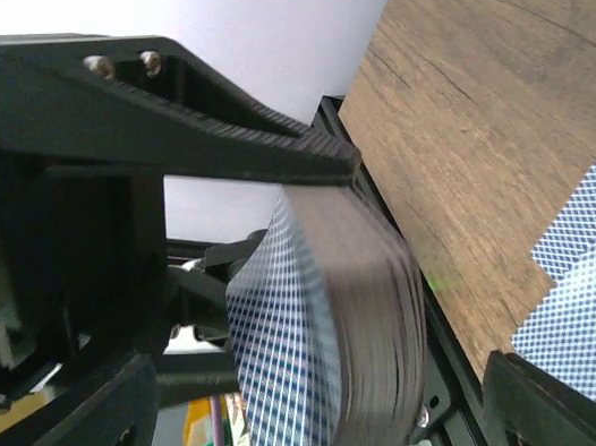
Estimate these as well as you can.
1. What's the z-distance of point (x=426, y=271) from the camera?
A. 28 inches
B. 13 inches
B
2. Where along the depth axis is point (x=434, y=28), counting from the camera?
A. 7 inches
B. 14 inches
B
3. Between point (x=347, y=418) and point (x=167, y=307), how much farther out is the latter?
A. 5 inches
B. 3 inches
B
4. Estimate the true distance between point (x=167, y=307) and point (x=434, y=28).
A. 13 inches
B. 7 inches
A
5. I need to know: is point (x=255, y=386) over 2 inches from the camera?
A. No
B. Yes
B
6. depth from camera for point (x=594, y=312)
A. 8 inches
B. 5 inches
A
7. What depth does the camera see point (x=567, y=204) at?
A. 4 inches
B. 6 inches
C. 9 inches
C
